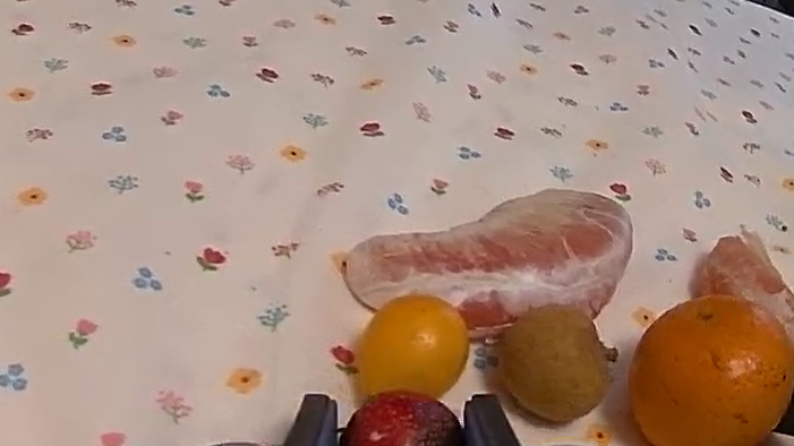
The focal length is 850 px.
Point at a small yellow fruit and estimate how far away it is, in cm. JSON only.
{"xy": [411, 345], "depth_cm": 18.8}
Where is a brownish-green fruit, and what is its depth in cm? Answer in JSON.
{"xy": [553, 362], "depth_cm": 19.3}
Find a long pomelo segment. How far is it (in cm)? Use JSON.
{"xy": [505, 252], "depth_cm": 22.0}
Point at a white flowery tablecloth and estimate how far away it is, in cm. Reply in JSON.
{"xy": [143, 94], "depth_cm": 25.8}
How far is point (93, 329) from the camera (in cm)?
18.5
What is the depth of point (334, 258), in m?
0.224
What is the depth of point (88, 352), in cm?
18.0
